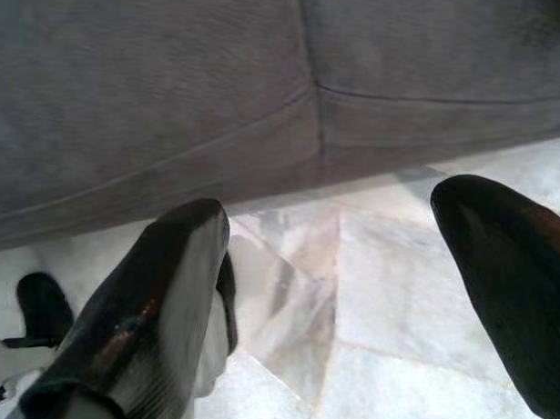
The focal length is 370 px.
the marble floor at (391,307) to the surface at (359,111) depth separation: 37.8 centimetres.
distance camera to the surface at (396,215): 64.5 centimetres.
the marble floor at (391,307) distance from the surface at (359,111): 47.0 centimetres.
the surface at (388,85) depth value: 24.8 centimetres.
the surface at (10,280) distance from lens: 61.6 centimetres.
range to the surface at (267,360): 62.8 centimetres.
